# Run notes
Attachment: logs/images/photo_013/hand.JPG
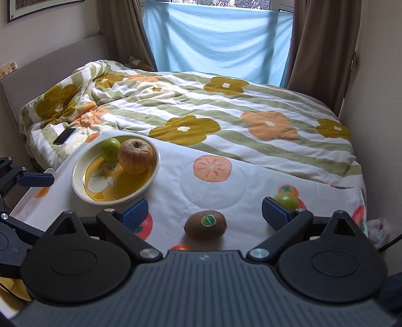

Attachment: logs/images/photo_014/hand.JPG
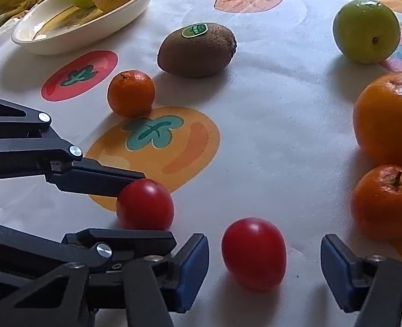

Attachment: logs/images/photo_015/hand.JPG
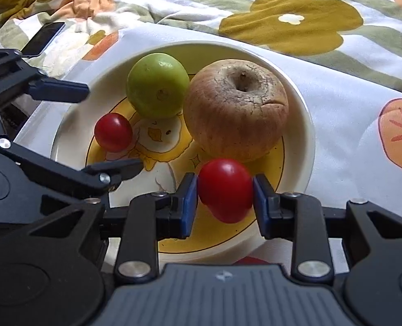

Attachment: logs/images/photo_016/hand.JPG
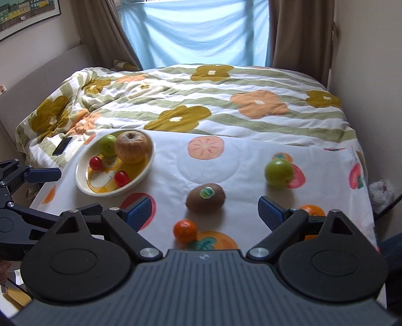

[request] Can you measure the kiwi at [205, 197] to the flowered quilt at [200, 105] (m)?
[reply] 0.667
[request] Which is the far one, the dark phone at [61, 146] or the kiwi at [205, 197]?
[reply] dark phone
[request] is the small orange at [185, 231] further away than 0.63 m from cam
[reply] Nope
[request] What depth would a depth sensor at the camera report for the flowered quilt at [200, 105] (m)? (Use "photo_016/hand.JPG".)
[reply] 0.879
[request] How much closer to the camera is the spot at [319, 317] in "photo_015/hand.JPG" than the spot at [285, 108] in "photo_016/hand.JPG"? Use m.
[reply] 0.778
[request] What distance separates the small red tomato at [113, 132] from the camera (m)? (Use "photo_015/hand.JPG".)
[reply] 0.232
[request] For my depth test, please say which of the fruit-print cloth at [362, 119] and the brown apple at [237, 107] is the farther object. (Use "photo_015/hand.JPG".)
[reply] fruit-print cloth
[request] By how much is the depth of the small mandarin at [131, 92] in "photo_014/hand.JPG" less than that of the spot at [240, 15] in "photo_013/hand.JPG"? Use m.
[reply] 0.902
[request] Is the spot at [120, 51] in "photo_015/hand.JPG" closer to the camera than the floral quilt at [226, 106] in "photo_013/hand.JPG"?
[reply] Yep
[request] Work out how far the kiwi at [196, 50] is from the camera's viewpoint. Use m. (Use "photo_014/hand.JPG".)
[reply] 0.267
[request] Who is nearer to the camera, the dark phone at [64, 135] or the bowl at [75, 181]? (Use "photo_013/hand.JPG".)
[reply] bowl
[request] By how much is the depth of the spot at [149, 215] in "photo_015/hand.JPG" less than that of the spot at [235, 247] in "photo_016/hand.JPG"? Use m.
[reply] 0.167
